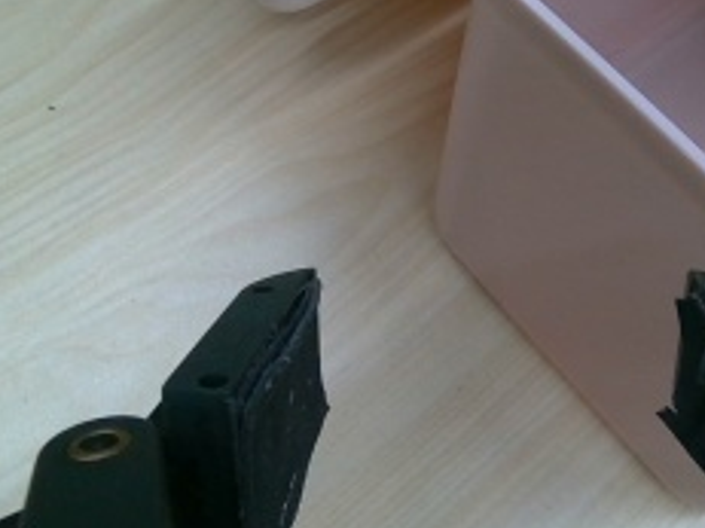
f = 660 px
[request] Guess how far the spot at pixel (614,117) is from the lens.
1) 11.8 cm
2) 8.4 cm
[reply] 1)
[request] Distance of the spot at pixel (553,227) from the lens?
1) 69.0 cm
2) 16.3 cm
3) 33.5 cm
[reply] 2)
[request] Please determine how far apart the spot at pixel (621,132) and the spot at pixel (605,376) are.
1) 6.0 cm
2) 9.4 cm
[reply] 2)
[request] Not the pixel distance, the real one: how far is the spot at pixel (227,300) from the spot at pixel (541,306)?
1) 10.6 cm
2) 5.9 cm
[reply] 1)
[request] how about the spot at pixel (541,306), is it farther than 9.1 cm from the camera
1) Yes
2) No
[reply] 1)
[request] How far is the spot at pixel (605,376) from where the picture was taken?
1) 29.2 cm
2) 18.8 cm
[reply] 2)
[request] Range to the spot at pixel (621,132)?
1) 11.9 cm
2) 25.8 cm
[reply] 1)
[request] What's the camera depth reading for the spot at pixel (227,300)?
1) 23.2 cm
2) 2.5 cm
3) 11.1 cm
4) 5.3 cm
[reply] 1)
